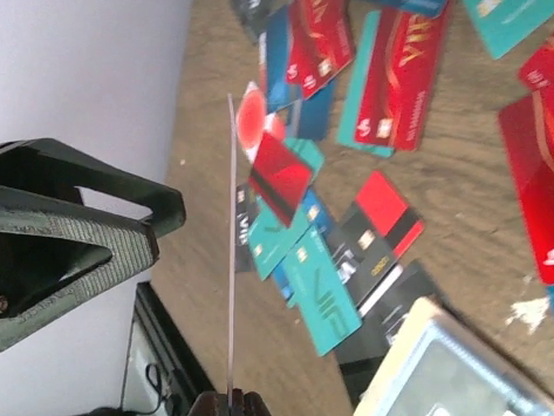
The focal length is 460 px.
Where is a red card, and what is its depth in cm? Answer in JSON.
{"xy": [408, 45], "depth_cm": 26.9}
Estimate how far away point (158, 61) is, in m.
0.63
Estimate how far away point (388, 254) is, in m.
0.28
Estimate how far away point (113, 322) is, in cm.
79.9
